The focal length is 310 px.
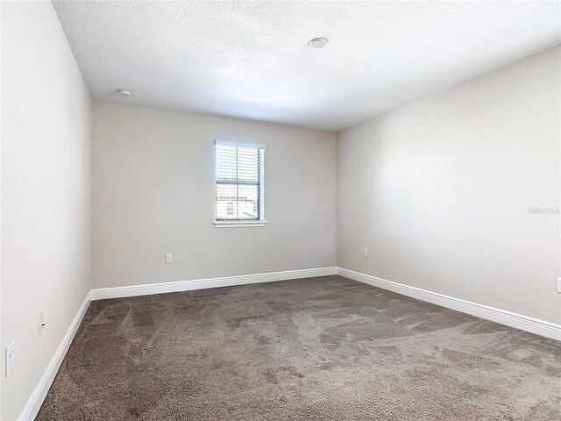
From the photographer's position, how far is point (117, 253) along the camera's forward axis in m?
3.86

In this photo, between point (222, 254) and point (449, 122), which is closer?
point (449, 122)

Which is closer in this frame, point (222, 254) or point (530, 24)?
point (530, 24)

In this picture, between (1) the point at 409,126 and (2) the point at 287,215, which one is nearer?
(1) the point at 409,126

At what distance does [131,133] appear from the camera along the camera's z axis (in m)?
3.94

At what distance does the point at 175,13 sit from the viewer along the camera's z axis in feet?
7.02

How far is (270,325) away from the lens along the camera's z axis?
9.50 ft

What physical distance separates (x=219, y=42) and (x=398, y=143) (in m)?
2.62

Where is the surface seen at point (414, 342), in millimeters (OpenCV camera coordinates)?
(1070, 1056, 2500)

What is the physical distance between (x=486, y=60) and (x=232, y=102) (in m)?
2.65

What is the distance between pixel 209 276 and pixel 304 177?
6.96 ft

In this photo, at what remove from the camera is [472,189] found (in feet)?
10.4

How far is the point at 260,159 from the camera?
4.76 metres

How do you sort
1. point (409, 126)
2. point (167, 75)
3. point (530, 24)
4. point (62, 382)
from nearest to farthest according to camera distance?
point (62, 382) → point (530, 24) → point (167, 75) → point (409, 126)

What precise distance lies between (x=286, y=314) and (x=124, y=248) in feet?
7.20

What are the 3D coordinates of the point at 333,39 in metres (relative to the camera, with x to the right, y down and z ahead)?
(0.42, -1.34, 2.45)

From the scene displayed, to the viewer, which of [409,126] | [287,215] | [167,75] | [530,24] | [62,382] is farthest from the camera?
[287,215]

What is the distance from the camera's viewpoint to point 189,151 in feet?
14.0

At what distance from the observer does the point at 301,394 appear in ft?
5.84

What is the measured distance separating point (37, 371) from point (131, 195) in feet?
8.42

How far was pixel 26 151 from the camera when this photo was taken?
60.8 inches

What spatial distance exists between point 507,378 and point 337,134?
4.10 m

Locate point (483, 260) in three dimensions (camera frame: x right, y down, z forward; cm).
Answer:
(201, 50, 309)
